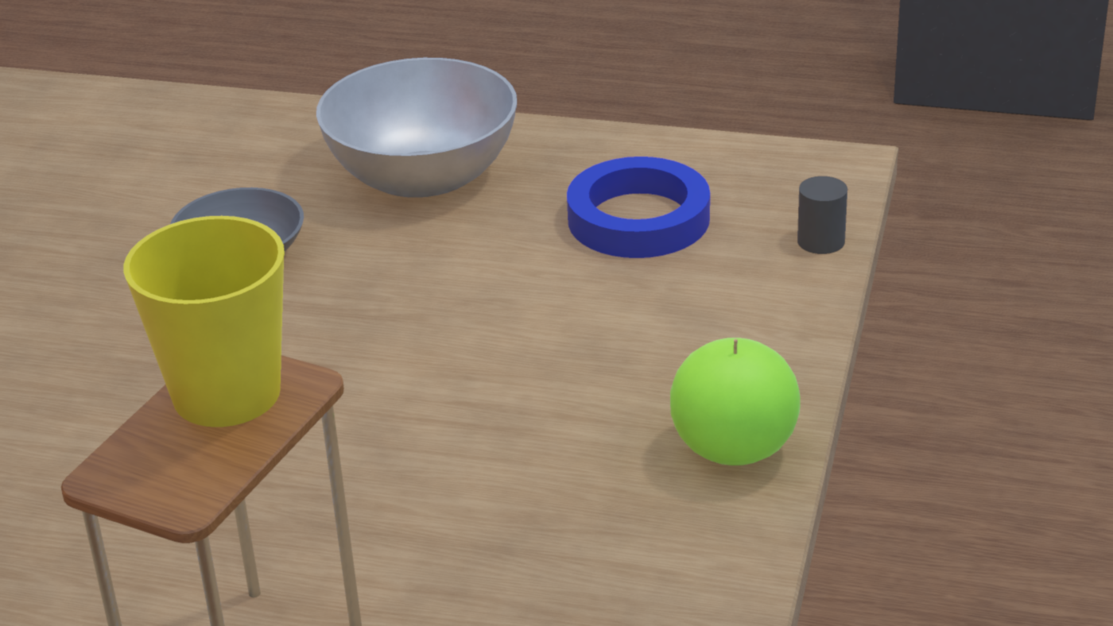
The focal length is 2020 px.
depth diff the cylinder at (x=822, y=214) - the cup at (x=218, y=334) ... 47 cm
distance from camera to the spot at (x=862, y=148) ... 164 cm
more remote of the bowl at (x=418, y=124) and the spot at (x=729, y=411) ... the bowl at (x=418, y=124)
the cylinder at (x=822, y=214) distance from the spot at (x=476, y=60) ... 189 cm
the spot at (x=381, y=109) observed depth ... 166 cm
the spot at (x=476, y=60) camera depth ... 333 cm
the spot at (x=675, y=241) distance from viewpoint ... 152 cm
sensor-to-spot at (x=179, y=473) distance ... 104 cm
